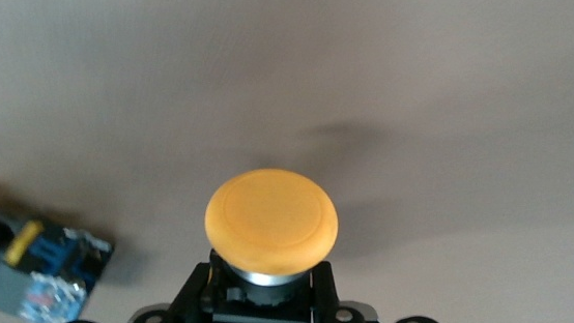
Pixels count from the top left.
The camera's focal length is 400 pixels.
Verify: width of the orange-yellow cap at x=270, y=225 > 10 cm?
=> no
Quick one: depth of the orange-yellow cap at x=270, y=225, in centimeters?
=> 11.8
